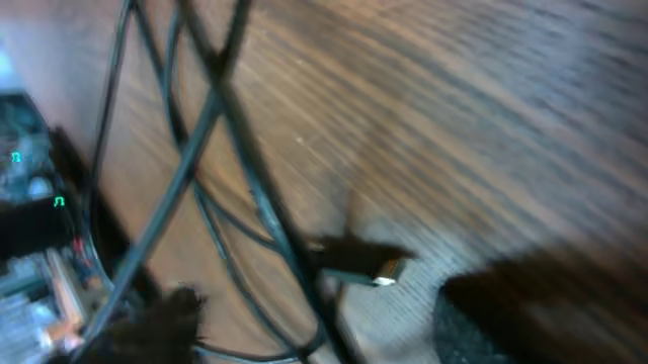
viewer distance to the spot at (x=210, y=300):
0.228m
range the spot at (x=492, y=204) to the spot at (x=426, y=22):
0.046m
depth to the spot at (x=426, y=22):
0.077m
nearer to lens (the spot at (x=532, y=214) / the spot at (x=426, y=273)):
the spot at (x=532, y=214)
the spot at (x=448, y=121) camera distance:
0.080m
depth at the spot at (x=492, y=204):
0.078m
